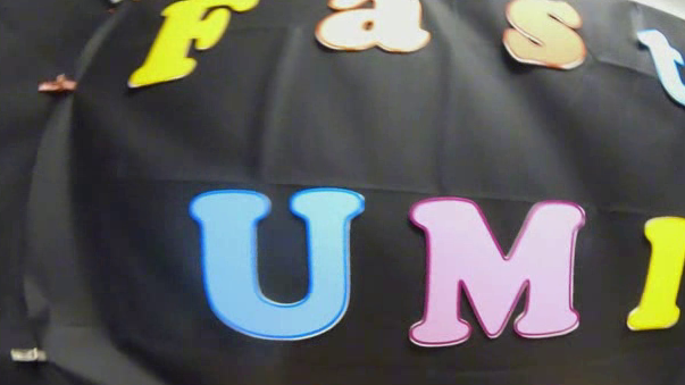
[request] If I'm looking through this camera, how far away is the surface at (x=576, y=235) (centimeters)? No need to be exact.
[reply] 54cm
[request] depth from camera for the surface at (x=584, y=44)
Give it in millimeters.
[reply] 631mm
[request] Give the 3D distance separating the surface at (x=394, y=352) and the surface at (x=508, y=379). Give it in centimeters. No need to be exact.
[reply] 22cm
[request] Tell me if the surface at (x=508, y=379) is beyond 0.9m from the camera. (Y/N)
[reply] N
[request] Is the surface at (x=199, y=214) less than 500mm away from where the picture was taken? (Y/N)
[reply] N
